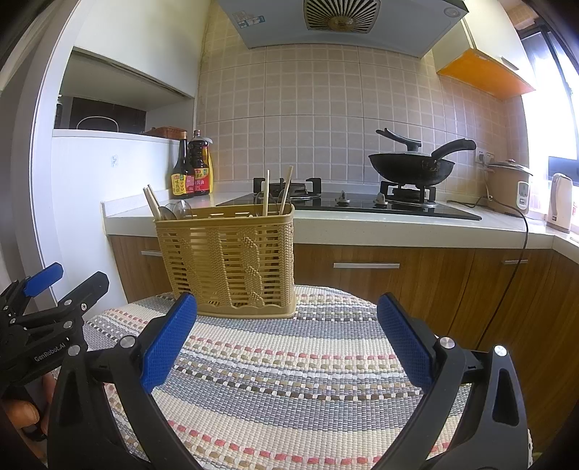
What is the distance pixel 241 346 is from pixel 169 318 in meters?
0.186

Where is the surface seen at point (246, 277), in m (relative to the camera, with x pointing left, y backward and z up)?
(0.053, -0.271, -0.053)

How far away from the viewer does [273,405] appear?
161 mm

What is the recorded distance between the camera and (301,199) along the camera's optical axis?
64.5 centimetres

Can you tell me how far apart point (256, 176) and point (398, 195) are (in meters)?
0.622

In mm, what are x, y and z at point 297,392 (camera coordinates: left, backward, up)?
(-8, -175, -152)

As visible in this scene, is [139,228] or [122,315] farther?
[139,228]

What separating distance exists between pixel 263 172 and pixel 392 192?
0.568 m

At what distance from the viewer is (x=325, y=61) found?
0.795m

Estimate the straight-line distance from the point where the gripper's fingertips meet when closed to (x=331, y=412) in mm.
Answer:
129

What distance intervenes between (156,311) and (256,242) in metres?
0.210

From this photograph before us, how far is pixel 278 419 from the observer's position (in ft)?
0.475

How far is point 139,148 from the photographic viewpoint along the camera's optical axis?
1.948 feet

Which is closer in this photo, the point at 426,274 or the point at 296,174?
the point at 426,274

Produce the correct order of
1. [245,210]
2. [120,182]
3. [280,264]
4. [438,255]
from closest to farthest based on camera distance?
[280,264] → [245,210] → [438,255] → [120,182]

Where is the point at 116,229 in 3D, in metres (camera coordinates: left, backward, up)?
(0.474, -0.478, 0.016)

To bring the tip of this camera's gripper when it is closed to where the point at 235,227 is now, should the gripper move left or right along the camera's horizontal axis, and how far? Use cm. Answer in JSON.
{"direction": "left", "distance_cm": 6.2}

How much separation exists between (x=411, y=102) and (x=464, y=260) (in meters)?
0.814

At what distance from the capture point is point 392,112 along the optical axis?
2.725ft

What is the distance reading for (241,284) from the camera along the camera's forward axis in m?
0.275

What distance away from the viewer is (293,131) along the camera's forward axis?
91.6 cm

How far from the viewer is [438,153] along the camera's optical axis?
0.460m

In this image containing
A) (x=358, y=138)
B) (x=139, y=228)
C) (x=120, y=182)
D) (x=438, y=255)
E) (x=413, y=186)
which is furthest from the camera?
(x=358, y=138)

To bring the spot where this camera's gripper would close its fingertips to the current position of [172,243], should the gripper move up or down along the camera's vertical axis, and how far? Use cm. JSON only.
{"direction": "up", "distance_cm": 2.5}

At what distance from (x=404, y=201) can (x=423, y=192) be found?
0.234 ft

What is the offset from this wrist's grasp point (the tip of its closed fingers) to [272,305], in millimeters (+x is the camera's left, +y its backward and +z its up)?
(22, -157, -58)

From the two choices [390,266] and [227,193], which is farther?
[227,193]
